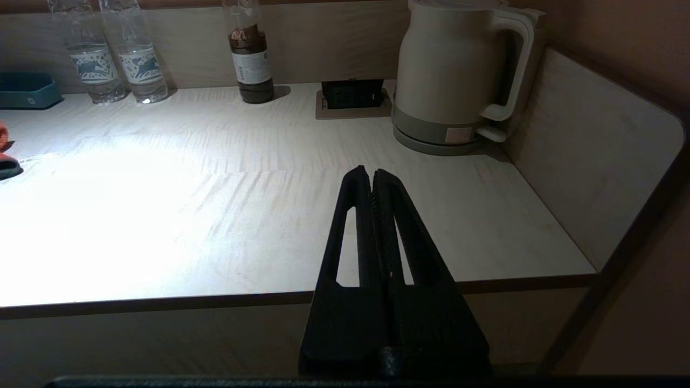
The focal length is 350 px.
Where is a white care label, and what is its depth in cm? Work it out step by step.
Position in the image: (252, 68)
Opposite edges: (235, 70), (269, 64)
Size in the image = sqrt((269 - 235)**2 + (70 - 64)**2) = 35 px
Real size ~ 6.0 cm
Distance from the camera = focal length * real size / size in the image = 350 * 6.0 / 35 = 60.0 cm
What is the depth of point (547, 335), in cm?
37.9
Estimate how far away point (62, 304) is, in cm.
31.6
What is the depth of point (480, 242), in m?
0.366
